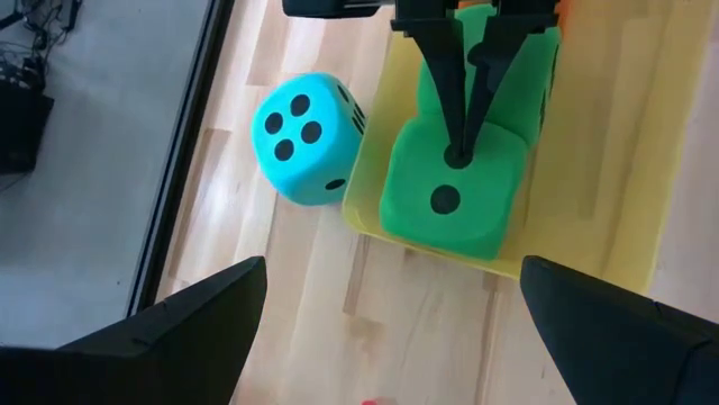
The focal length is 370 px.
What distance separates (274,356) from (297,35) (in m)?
0.329

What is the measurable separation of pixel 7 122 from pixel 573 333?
2.988 meters

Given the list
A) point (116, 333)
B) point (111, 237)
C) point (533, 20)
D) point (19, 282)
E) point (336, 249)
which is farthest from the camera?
point (19, 282)

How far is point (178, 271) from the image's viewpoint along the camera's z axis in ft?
1.321

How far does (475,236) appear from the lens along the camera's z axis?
0.209 m

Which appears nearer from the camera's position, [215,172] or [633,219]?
[633,219]

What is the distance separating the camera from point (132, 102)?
195.6 cm

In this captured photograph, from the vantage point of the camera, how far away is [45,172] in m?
2.177

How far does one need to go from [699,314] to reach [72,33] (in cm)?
318.2

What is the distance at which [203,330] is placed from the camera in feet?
0.237

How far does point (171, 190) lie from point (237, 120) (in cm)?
10.9

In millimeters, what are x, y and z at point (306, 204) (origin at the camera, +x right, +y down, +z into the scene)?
(-48, -2, 311)

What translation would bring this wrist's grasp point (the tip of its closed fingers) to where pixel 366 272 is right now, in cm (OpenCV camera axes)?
(-0.7, 3.9, 20.6)

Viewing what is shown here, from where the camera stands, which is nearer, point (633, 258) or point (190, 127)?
point (633, 258)

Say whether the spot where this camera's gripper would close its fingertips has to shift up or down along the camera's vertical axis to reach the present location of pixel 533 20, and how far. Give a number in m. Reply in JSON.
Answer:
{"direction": "up", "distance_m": 0.095}

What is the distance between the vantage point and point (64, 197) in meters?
2.060

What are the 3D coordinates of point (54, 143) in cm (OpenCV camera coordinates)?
(-187.9, -38.2, 219.3)

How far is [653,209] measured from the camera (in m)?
0.242

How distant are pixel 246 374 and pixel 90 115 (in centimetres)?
238.8

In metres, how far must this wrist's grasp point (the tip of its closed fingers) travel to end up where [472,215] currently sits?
0.111

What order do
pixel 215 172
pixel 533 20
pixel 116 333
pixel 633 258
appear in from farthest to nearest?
pixel 215 172, pixel 633 258, pixel 533 20, pixel 116 333

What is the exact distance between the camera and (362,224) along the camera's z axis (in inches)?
10.25

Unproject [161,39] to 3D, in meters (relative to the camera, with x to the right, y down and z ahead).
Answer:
(-1.086, -0.894, 1.941)

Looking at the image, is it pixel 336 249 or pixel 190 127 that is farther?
pixel 190 127

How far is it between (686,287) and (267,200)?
0.339 m

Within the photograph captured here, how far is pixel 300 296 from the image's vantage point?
1.106ft

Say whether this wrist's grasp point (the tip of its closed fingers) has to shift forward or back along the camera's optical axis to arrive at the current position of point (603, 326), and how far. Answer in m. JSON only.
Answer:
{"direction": "back", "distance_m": 0.034}
